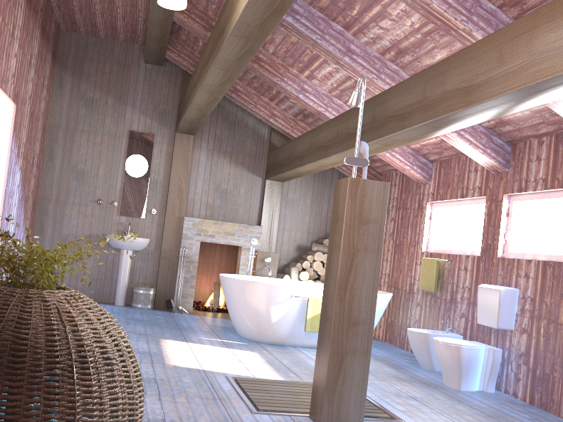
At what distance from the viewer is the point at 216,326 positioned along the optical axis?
24.7ft

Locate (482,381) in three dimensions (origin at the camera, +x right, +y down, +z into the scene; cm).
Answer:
(173, 147, 547)

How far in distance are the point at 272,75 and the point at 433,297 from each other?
3.01 m

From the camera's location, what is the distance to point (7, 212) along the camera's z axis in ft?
21.4

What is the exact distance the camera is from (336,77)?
21.7 feet

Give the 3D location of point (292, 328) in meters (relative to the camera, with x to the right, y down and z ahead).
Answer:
(0.11, 1.22, 6.52)

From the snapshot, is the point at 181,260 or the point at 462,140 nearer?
the point at 462,140

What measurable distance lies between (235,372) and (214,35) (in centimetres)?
279

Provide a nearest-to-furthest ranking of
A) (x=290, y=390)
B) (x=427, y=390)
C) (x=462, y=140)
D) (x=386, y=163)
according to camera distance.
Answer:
(x=290, y=390), (x=427, y=390), (x=462, y=140), (x=386, y=163)

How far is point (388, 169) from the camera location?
8.52m

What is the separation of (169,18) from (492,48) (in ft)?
13.9

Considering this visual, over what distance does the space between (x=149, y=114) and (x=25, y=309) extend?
6.96m

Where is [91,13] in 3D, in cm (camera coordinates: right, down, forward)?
(-235, -244, 776)

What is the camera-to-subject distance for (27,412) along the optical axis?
77.2 inches

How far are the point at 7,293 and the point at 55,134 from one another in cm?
678

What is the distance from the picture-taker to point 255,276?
7504 mm

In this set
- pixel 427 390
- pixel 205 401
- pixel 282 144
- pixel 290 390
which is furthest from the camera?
pixel 282 144

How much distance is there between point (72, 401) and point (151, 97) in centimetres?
723

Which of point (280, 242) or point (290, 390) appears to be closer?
point (290, 390)

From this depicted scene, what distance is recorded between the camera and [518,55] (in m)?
3.39

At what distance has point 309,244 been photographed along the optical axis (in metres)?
9.34

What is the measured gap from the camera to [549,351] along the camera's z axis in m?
4.99

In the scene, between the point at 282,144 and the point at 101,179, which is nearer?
the point at 101,179
